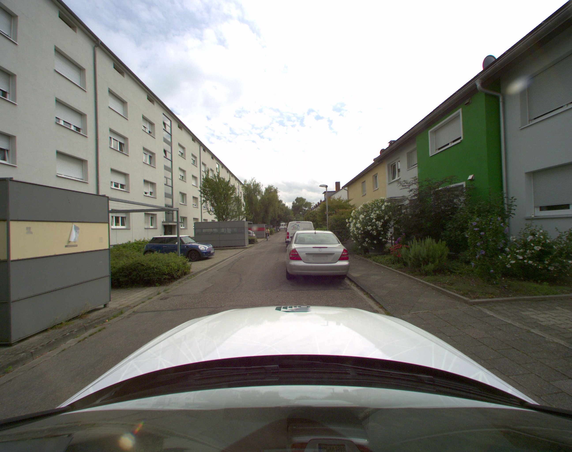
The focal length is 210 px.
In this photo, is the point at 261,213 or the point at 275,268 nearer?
the point at 275,268

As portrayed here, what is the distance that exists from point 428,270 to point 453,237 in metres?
1.57

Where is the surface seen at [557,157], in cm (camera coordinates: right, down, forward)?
(688, -171, 552)

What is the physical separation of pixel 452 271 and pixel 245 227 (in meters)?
15.8

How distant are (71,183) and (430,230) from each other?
1795cm

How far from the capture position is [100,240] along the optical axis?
14.1 feet

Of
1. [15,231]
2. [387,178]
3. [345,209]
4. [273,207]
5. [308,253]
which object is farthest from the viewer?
[273,207]

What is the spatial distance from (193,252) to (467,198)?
11851 millimetres

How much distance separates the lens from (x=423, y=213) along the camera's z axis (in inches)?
303

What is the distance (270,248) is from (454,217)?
1190 cm

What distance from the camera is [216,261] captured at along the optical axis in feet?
35.0

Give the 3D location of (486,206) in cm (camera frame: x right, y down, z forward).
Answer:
(532, -49, 581)

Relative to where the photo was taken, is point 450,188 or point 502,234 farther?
point 450,188

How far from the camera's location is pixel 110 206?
15.0 ft

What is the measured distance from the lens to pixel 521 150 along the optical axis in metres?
6.37

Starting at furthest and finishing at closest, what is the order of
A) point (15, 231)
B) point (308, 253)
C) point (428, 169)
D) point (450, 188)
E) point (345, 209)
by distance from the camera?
point (345, 209) > point (428, 169) > point (450, 188) > point (308, 253) > point (15, 231)

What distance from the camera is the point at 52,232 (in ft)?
11.2

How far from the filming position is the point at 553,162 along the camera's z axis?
560cm

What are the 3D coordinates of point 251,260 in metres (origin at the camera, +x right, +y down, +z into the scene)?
(-1.86, 1.70, 10.20)

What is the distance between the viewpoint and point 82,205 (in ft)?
12.9

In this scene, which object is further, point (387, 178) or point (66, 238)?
point (387, 178)

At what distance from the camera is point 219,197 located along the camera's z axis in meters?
22.7

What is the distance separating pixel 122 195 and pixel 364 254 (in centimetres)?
1726
